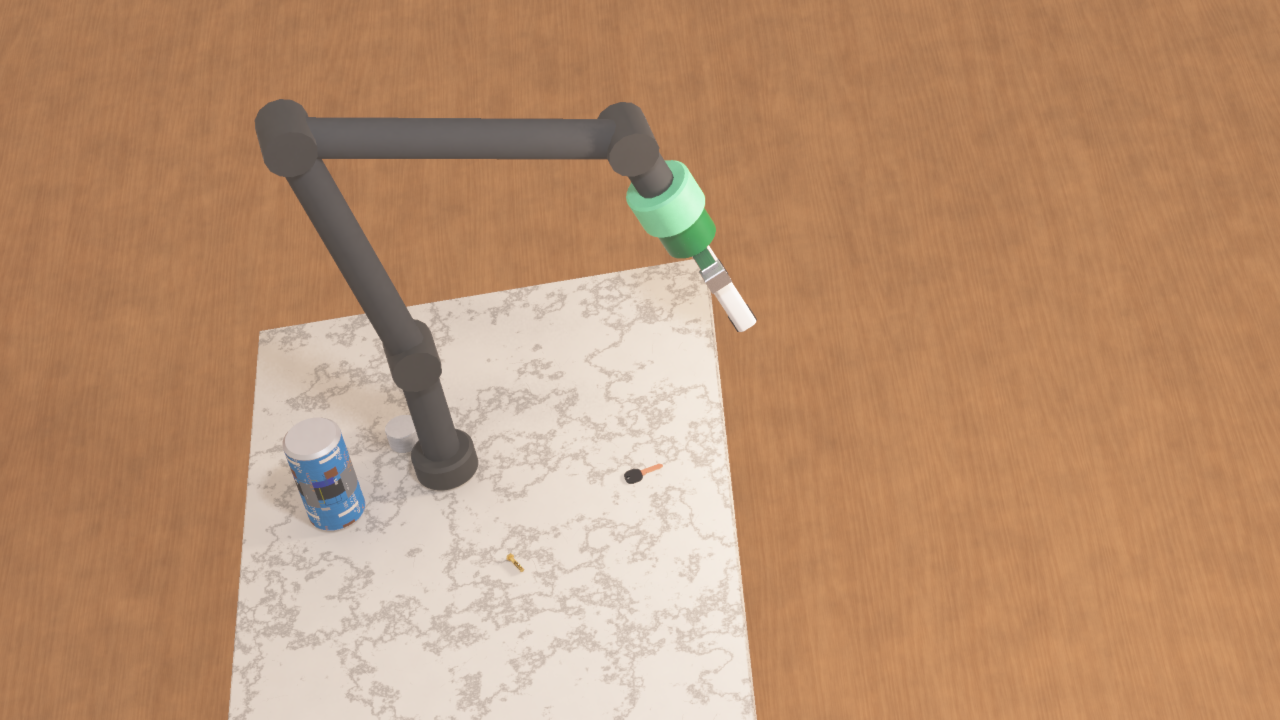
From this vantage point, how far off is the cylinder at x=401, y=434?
Around 307 cm
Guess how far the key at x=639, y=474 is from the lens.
Around 299 cm
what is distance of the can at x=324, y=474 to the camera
Around 295 cm
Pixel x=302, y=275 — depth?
Around 456 cm
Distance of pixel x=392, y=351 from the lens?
Around 290 cm
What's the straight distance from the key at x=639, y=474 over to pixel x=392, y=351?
Around 31 cm
